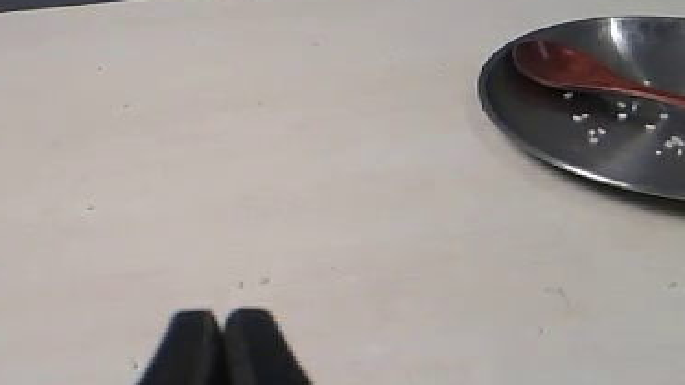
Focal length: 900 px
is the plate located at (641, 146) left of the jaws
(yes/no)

no

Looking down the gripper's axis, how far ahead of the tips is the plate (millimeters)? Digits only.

349

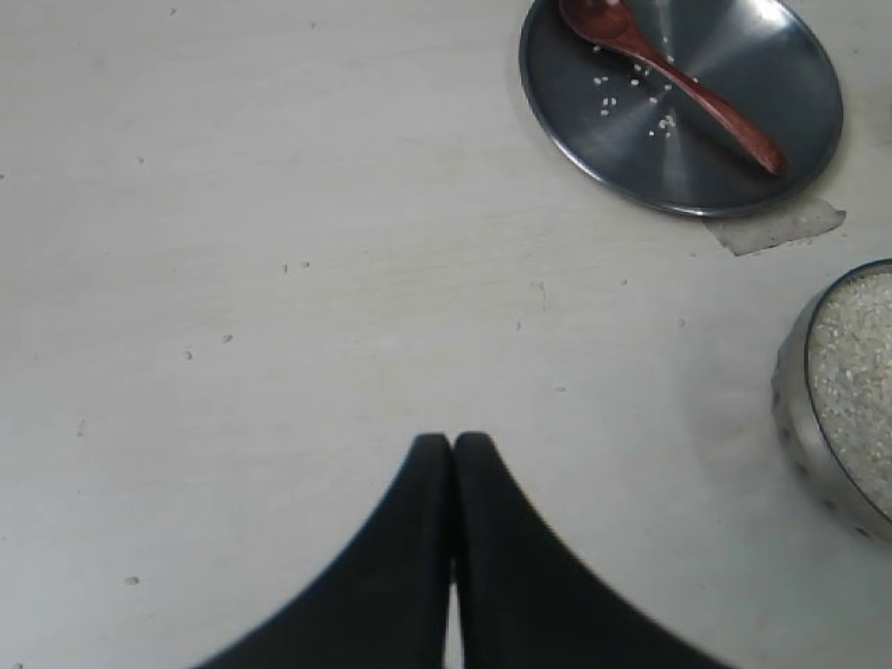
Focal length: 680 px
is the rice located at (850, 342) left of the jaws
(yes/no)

no

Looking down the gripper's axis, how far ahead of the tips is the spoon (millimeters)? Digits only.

381

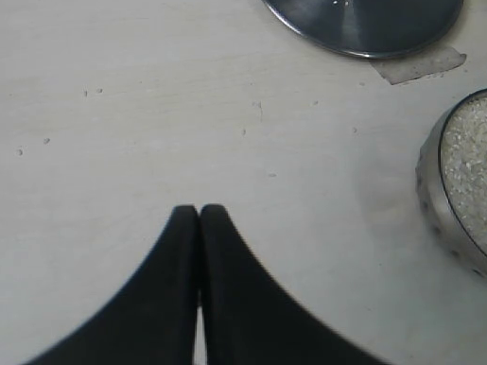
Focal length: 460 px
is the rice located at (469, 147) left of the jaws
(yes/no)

no

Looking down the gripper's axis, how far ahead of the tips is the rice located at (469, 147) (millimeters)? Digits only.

192

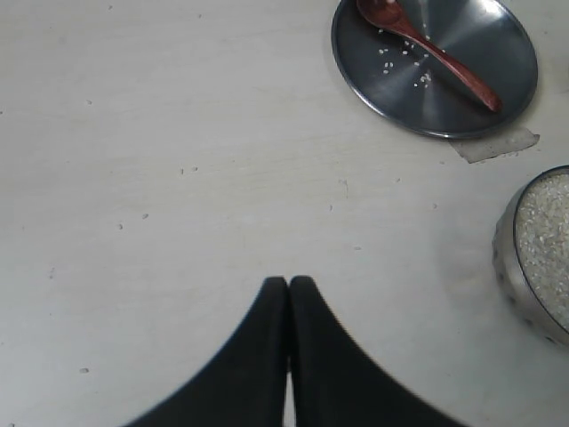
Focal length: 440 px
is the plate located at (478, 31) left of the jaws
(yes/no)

no

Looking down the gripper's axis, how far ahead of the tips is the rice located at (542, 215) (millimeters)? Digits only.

195

